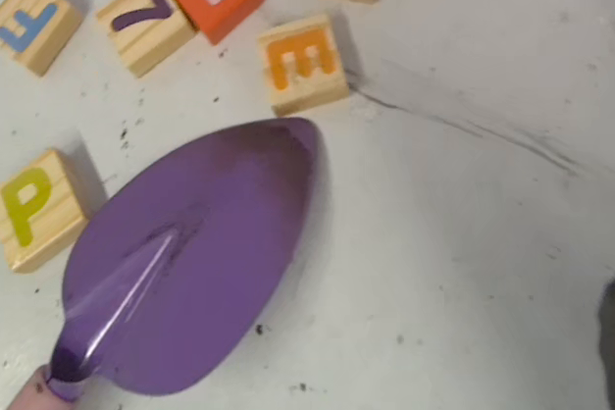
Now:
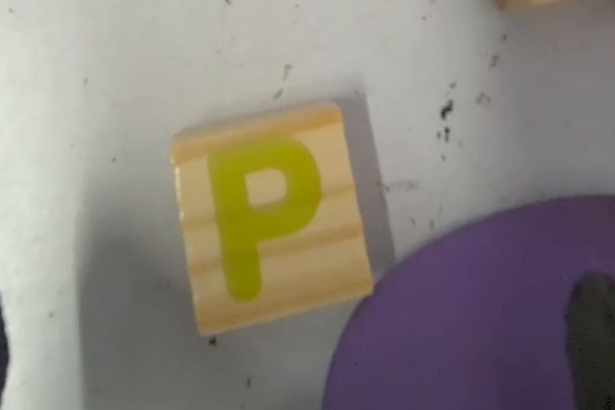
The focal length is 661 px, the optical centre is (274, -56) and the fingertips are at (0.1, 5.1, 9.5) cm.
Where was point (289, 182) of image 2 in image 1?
[36, 187]
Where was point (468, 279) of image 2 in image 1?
[130, 195]
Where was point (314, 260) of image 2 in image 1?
[53, 215]
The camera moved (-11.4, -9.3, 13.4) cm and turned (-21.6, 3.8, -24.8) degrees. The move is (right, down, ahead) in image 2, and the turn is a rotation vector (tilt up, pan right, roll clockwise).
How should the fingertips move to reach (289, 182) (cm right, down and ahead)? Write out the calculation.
In image 1: (36, 187)
Lens distortion: small
Corrected for the turn = (36, 187) rotated by (21.6, -3.8, 24.8) degrees = (-32, -191)
Disparity in y = -191 - 182 = -373 px
Pixels from centre = -191 - (-56) = -135 px
Depth = (focal length × move down - pixels from centre × move ahead) / disparity = (661 × (-9.3) - (-135) × 13.4) / (-373) = (-6147.3 - (-1809)) / (-373) = -4338.3 / (-373) = 11.6 cm
Right of the camera ≈ 0.3 cm
Down from the camera ≈ 3.9 cm
From the fingertips = (right, down, depth) - fingertips = (0.3, 3.9, 11.6) - (0.1, 5.1, 9.5) = (0.2, -1.2, 2.1) cm
Between the fingers? no
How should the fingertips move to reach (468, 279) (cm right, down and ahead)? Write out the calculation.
In image 1: (130, 195)
Lens distortion: small
Corrected for the turn = (130, 195) rotated by (21.6, -3.8, 24.8) degrees = (55, -145)
Disparity in y = -145 - 279 = -424 px
Pixels from centre = -145 - (-56) = -89 px
Depth = (focal length × move down - pixels from centre × move ahead) / disparity = (661 × (-9.3) - (-89) × 13.4) / (-424) = (-6147.3 - (-1192.6)) / (-424) = -4954.7 / (-424) = 11.7 cm
Right of the camera ≈ 3.4 cm
Down from the camera ≈ 5.5 cm
From the fingertips = (right, down, depth) - fingertips = (3.4, 5.5, 11.7) - (0.1, 5.1, 9.5) = (3.3, 0.4, 2.2) cm
Between the fingers? no
